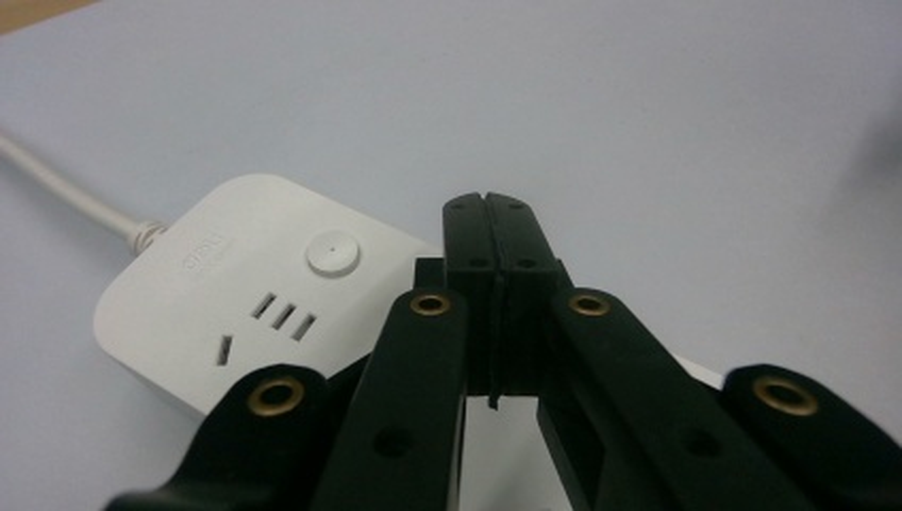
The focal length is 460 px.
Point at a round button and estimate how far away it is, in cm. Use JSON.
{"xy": [330, 254], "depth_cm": 12.8}
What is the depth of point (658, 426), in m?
0.054
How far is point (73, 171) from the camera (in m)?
0.183
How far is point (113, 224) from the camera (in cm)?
14.6
